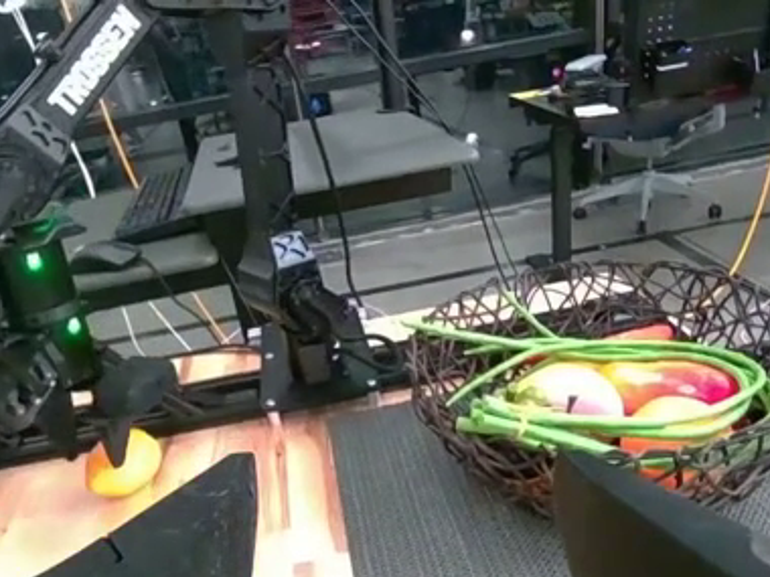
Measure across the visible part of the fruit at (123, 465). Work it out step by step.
Real span ≈ 7.2 cm
Opposite edges: (88, 482), (161, 448)
Apparent span = √((161 − 88)² + (482 − 448)²) = 81 px
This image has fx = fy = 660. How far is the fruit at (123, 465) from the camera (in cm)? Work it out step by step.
Depth = focal length × real span ÷ apparent span = 660 × 7.2 ÷ 81 = 58.7 cm
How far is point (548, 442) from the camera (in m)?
0.42
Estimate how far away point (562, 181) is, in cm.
253.5
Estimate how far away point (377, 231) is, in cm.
370.9
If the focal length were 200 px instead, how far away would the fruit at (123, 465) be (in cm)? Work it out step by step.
Depth = focal length × real span ÷ apparent span = 200 × 7.2 ÷ 81 = 17.8 cm
